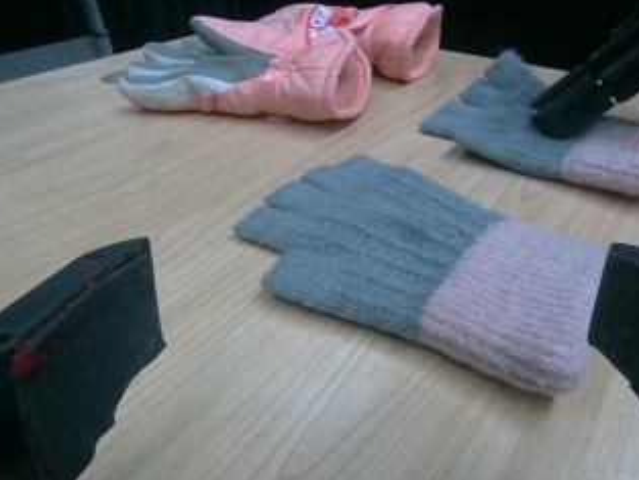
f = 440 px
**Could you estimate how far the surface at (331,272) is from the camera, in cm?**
18.0 cm

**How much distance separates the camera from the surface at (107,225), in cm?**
23.2 cm

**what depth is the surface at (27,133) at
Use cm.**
33.3 cm

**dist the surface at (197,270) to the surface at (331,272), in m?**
0.063 m

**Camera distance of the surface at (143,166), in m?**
0.284 m

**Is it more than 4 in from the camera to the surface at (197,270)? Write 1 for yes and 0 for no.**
1

